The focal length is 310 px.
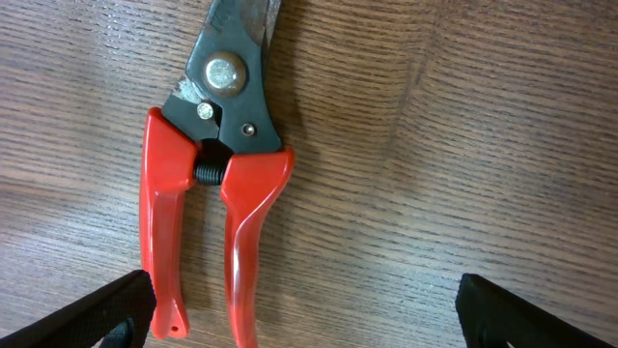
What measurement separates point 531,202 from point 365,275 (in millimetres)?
71

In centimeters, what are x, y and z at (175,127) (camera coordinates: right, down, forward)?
(-4.3, -1.5, 10.4)

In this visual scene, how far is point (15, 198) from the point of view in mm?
132

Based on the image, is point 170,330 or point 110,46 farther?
point 170,330

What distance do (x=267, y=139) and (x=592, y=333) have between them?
16.5 cm

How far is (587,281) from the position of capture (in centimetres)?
12.9

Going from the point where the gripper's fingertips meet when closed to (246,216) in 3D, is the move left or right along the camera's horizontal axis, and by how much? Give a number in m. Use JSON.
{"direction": "left", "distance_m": 0.020}

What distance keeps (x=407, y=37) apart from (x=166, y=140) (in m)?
0.086

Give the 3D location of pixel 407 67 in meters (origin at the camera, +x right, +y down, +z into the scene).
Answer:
(0.034, -0.036, 0.105)

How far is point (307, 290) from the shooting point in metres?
0.139

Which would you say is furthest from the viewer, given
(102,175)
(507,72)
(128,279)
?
(102,175)

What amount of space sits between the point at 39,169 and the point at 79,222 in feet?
0.087

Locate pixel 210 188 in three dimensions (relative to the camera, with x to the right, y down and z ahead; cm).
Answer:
(-3.8, 0.6, 12.4)

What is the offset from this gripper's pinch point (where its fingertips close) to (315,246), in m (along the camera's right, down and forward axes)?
(0.004, -0.004, 0.036)

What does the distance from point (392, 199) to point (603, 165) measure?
76 millimetres

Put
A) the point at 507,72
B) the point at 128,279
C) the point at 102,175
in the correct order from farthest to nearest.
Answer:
the point at 102,175
the point at 507,72
the point at 128,279

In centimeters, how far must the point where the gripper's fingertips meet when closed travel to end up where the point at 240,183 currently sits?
3.9

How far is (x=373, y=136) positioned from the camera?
0.114m

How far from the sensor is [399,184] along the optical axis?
0.120 metres

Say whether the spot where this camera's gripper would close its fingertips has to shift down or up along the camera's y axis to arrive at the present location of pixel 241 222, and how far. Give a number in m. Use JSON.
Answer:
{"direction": "up", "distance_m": 0.017}

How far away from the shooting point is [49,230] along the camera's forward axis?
0.448 ft

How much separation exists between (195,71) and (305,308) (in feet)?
0.359

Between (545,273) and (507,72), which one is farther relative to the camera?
(545,273)

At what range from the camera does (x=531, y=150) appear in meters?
0.112

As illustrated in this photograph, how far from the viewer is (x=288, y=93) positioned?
111mm

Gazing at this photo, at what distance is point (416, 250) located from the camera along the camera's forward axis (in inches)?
5.06
